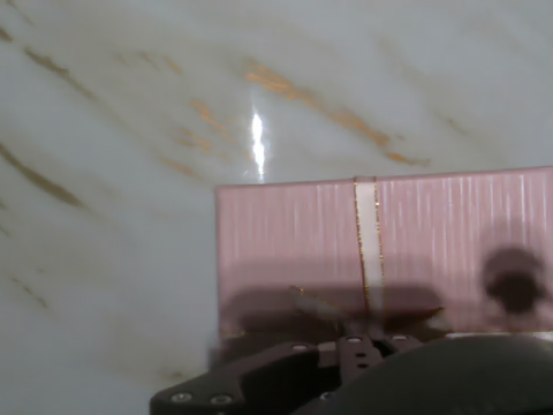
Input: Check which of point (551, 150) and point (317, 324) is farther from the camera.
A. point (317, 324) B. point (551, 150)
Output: B
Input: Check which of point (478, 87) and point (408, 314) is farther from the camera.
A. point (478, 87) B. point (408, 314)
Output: A
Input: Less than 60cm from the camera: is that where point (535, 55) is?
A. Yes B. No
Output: A
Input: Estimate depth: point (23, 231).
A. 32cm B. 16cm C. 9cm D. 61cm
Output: A
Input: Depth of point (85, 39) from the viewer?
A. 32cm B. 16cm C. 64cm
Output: A
